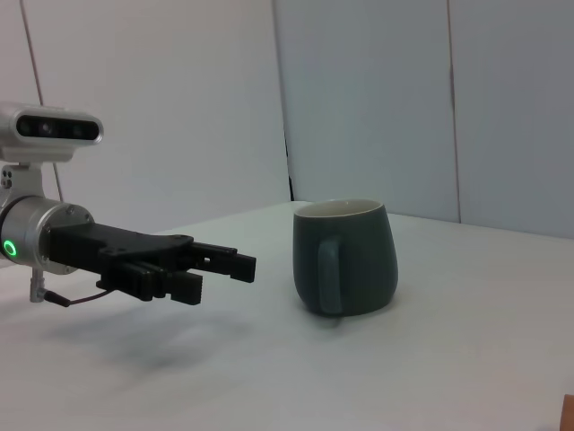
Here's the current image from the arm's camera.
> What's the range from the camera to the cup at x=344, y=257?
Depth: 45.8cm.
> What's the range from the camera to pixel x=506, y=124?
Depth: 64.9cm.
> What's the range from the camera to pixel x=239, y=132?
Depth: 100.0cm.
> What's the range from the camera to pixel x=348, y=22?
Depth: 83.7cm.
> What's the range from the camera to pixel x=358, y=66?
Depth: 84.1cm.
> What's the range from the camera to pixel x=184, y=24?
Depth: 91.4cm.
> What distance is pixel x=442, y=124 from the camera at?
Pixel x=442, y=124 sits about 72.9cm away.
